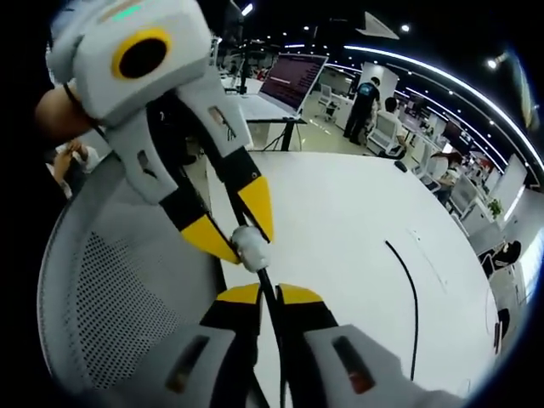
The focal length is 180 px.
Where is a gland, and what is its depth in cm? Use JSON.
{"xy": [250, 247], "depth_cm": 10.8}
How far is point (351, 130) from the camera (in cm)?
335.7
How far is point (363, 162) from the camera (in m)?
0.76
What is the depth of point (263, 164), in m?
0.56
